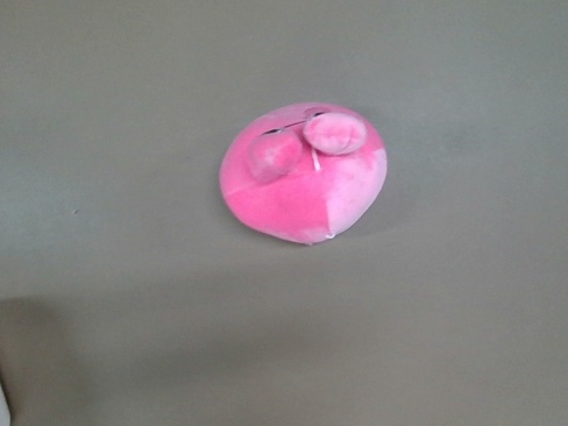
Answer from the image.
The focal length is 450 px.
Q1. Do you know how wide the toy located at [304, 169] is? Use inches. No need to be exact.
A1. 7 inches

Q2. What's the distance from my viewpoint to the toy located at [304, 169]? Use inches. No need to be exact.
A2. 17 inches

